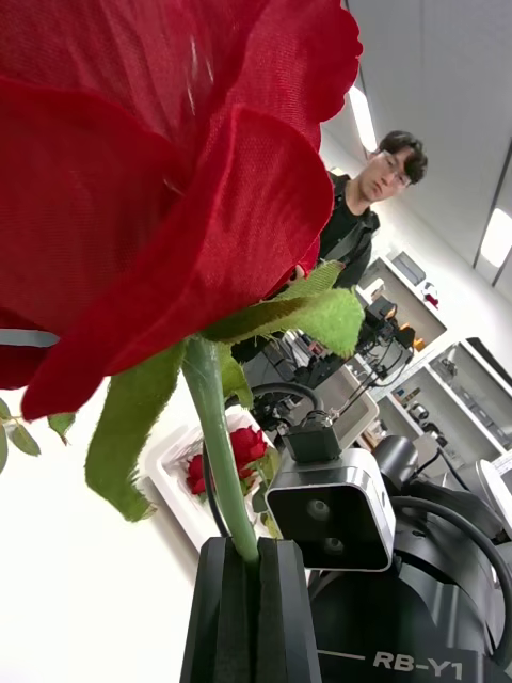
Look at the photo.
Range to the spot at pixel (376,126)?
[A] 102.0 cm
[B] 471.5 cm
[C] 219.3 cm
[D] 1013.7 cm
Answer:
[B]
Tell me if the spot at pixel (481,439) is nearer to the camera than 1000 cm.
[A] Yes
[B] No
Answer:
[A]
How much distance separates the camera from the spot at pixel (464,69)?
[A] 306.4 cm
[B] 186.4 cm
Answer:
[A]
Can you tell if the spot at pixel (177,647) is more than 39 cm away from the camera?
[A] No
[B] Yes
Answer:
[B]
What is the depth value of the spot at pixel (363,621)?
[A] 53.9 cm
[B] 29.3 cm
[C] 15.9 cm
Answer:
[C]
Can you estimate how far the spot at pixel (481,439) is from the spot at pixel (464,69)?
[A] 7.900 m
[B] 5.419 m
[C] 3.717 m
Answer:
[C]
